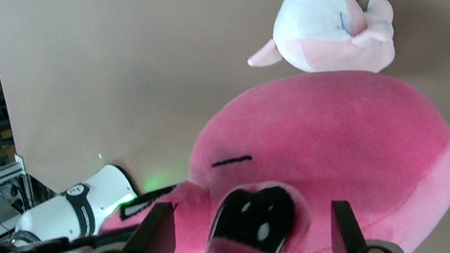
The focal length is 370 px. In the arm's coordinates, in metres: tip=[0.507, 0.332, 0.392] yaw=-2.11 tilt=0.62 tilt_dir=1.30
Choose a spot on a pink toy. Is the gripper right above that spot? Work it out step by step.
Pink toy: pixel (305, 141)
Spot straight below the gripper: (324, 154)
Error right in the picture ≈ -0.014 m
Error up in the picture ≈ 0.004 m
Picture right, in the arm's axes = (cos(yaw), sin(yaw)) = (cos(-2.11), sin(-2.11)) = (-0.513, -0.858)
Picture up, in the arm's axes = (-sin(yaw), cos(yaw)) = (0.858, -0.513)
Move = error right × picture right + error up × picture up = -0.014 × (-0.513, -0.858) + 0.004 × (0.858, -0.513) = (0.011, 0.010) m
Goal = tip + move = (0.507, 0.332) + (0.011, 0.010) = (0.518, 0.342) m
Distance to move = √(0.011² + 0.010²) = 0.015 m
Lined up (within 0.02 m)? 0.015 < 0.02, so yes
